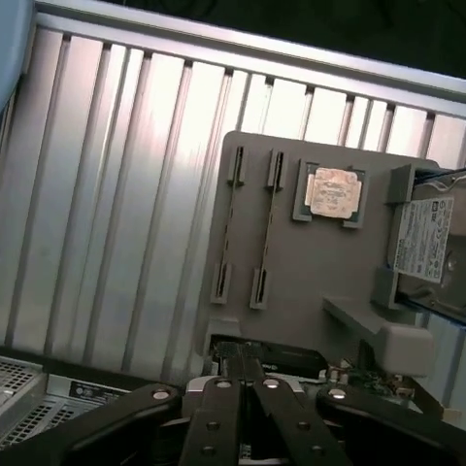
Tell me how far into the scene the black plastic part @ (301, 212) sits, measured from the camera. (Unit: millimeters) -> 352 millimetres.
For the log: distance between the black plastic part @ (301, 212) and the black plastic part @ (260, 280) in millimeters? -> 73 millimetres.
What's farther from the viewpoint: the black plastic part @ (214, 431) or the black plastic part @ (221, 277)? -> The black plastic part @ (221, 277).
